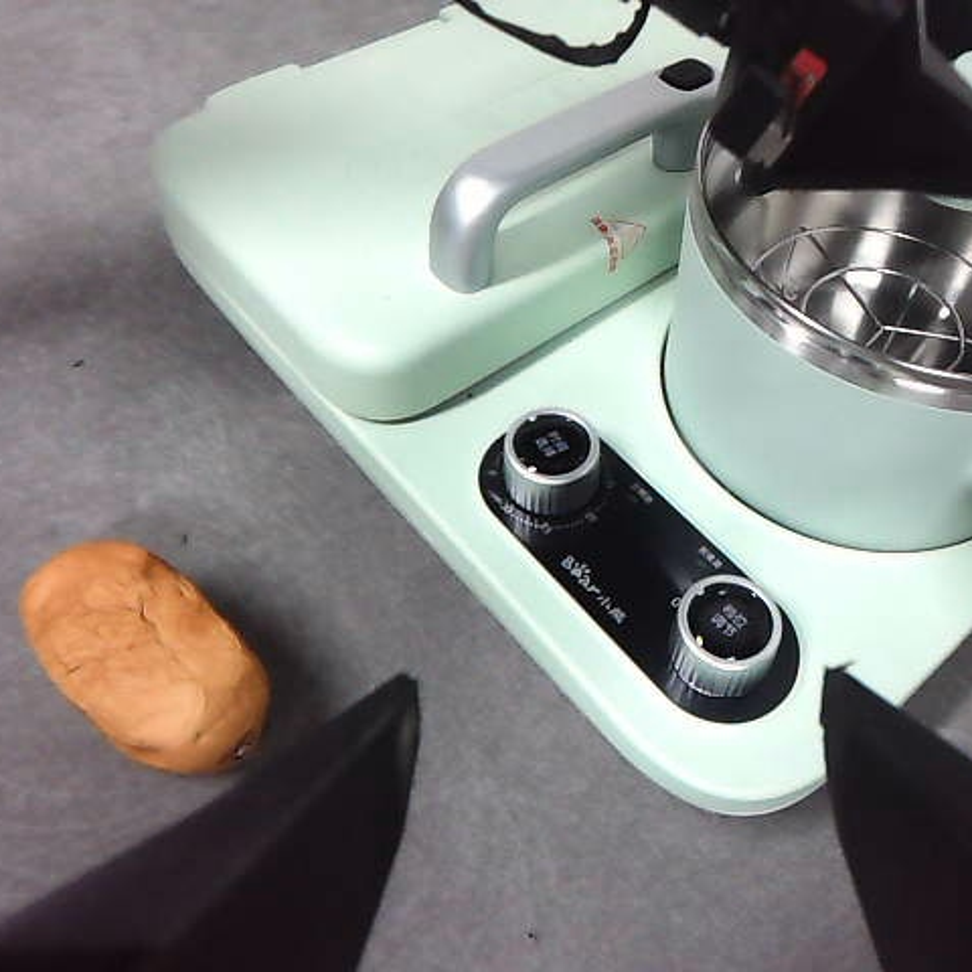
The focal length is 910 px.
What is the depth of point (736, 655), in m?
0.278
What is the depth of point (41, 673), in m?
0.330
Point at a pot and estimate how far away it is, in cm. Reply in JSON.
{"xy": [892, 363], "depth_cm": 25.3}
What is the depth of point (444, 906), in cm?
29.8
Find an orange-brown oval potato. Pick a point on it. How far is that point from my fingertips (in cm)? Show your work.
Where the fingertips would meet: pixel (624, 702), depth ≈ 12.3 cm
Orange-brown oval potato: pixel (130, 642), depth ≈ 29.4 cm
Forward = object depth − fingertip depth = 29.4 − 12.3 = 17.1 cm
Right of the fingertips ≈ -15.7 cm
Down from the fingertips ≈ 2.2 cm
Straight-line distance = √(forward² + right² + down²) = √(17.1² + (-15.7)² + 2.2²) = 23.3 cm
